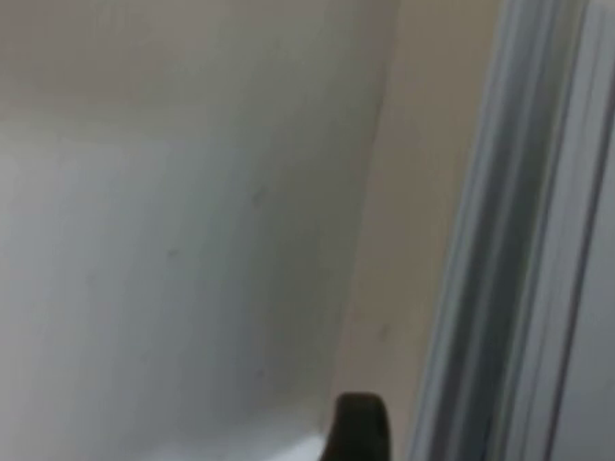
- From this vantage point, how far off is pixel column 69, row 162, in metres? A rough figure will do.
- 0.15m.
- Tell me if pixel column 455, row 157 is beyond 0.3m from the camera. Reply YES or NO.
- NO.
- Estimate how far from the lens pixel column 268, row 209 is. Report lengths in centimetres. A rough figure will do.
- 19cm.
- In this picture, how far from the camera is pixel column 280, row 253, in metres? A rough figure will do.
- 0.20m.
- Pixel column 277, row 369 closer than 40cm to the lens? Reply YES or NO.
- YES.
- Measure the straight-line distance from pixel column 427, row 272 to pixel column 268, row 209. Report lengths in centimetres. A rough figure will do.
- 4cm.
